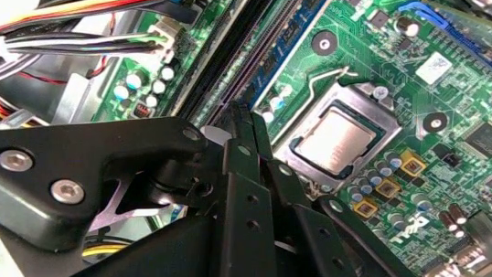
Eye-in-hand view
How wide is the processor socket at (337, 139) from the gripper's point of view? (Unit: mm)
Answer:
32mm
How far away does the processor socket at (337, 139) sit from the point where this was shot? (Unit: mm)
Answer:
194mm
